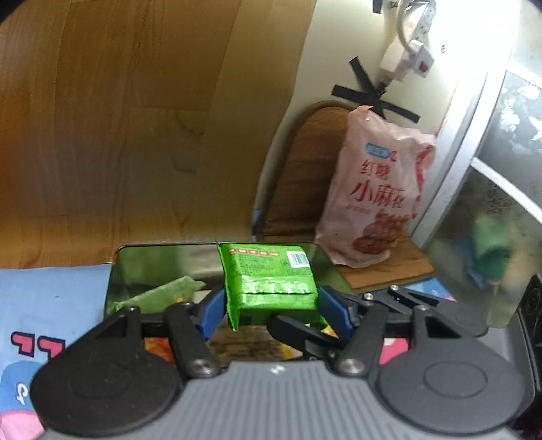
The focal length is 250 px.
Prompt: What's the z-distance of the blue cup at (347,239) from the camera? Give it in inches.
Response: not in frame

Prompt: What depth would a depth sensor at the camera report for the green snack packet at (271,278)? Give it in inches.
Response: around 6.2 in

